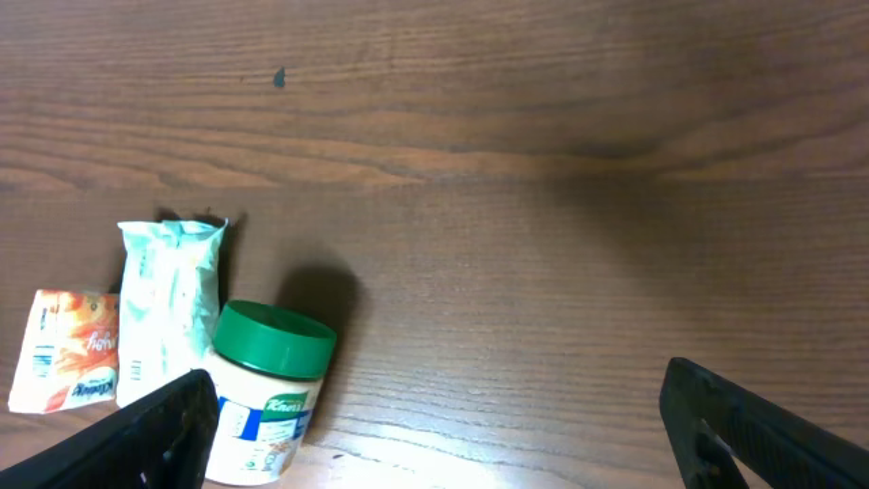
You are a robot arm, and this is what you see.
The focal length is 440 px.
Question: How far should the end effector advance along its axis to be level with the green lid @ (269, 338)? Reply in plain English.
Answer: The approach-axis offset between the TCP and the green lid @ (269, 338) is 11.2cm.

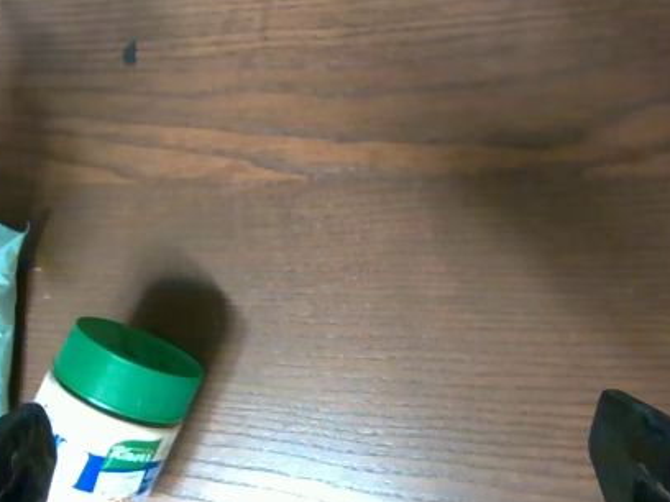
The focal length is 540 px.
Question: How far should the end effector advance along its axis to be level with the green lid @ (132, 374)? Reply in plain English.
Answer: The approach-axis offset between the TCP and the green lid @ (132, 374) is 11.2cm.

